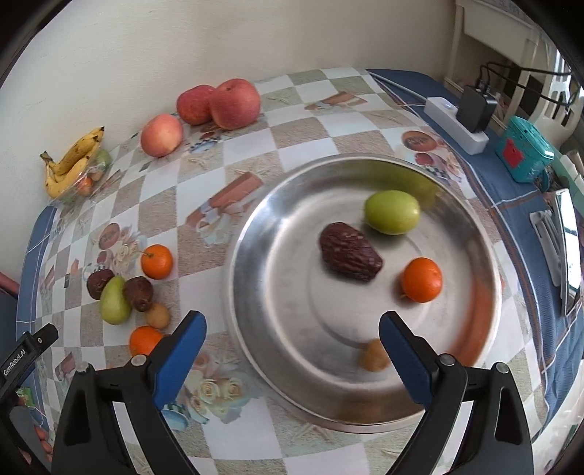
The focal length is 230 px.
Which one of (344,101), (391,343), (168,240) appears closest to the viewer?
(391,343)

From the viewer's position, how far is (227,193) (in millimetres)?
231

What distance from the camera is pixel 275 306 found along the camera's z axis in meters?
0.180

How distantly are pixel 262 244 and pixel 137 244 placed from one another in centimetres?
16.8

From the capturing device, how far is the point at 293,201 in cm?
20.1

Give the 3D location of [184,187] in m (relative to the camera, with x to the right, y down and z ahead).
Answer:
(-0.130, -0.078, 0.245)

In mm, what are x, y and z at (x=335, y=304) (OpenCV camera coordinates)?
(36, 43, 176)

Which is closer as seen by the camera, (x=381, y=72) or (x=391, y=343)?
(x=391, y=343)

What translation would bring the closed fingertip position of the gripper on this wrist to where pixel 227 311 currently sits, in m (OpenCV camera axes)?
(-0.047, 0.007, 0.023)

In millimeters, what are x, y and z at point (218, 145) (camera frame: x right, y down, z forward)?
(-98, -143, 270)

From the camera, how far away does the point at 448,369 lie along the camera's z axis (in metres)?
0.059

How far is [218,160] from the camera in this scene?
0.254 metres

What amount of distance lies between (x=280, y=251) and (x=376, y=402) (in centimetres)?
14.8

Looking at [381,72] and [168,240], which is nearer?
[168,240]

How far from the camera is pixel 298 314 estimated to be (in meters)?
0.176

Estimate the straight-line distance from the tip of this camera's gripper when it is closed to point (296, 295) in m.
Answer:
0.053

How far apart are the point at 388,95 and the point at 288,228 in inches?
12.41

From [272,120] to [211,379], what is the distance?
0.323m

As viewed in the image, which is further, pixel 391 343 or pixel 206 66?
pixel 206 66

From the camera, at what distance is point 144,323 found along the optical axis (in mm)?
189

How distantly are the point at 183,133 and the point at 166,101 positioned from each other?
0.125m

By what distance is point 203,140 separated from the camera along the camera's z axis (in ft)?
0.950

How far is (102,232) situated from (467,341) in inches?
17.98

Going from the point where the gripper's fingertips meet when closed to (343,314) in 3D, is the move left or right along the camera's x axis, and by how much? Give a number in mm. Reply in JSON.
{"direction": "right", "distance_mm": 41}

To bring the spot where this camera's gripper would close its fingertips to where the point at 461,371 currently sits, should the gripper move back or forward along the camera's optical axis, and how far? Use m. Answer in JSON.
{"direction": "back", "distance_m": 0.074}

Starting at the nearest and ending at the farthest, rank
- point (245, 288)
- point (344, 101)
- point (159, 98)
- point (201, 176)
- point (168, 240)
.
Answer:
point (245, 288)
point (168, 240)
point (201, 176)
point (344, 101)
point (159, 98)

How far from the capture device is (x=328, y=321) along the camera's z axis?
0.171 m
